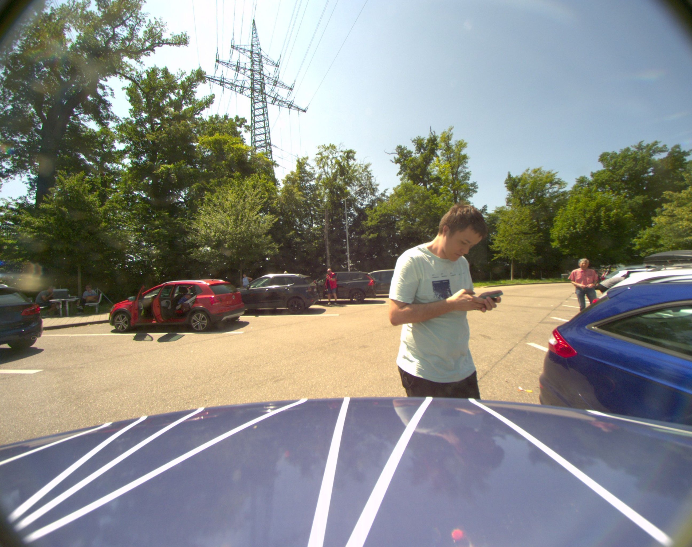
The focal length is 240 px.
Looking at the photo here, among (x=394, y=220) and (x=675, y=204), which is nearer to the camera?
(x=675, y=204)

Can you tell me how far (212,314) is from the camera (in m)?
6.84

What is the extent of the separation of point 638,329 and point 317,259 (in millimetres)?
25590

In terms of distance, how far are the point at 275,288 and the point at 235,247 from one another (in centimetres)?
869

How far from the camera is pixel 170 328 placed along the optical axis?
22.5 ft

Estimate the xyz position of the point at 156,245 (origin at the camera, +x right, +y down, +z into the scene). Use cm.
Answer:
(-1714, -279, 2176)

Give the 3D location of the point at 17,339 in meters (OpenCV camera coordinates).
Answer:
(-6.97, 1.34, 5.14)

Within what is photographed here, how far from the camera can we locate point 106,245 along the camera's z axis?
1240 cm

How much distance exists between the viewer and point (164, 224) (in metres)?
20.6

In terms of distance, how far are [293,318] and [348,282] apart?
382 cm

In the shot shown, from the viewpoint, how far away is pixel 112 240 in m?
12.6

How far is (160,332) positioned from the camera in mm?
7653

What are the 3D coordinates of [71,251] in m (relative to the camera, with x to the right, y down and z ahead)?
(-12.86, -1.13, 11.31)

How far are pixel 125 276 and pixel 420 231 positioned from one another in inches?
1088

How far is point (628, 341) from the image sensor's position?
145cm

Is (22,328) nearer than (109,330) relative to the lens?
Yes

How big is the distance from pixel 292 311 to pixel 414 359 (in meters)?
8.78

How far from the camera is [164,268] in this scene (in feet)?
64.9

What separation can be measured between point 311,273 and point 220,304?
57.8 ft

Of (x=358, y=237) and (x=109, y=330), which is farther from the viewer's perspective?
(x=358, y=237)

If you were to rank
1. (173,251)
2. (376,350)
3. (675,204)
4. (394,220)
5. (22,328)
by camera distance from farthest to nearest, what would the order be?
(394,220)
(173,251)
(675,204)
(22,328)
(376,350)

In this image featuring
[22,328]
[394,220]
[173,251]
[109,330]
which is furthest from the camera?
[394,220]

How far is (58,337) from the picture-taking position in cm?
730
